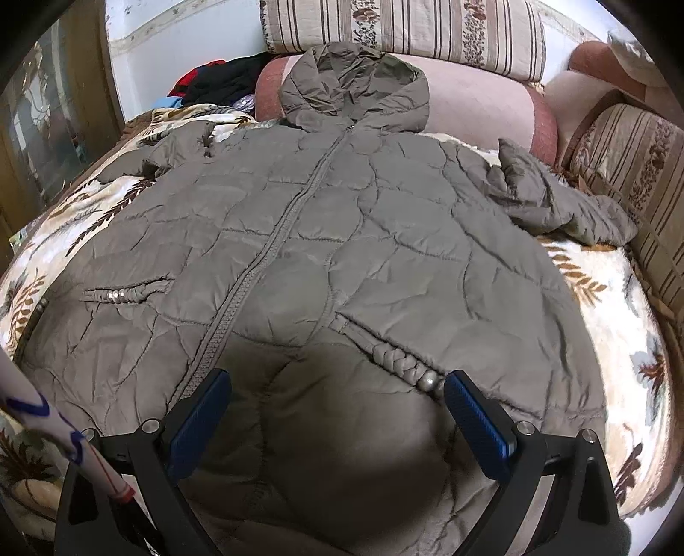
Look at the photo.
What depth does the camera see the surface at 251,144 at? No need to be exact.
I'd estimate 13 in.
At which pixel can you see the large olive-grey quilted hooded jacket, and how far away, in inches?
342,240, 8 in
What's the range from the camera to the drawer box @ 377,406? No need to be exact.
I'd need a view that shows the drawer box, and this one doesn't.
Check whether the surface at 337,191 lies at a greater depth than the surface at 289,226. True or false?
true
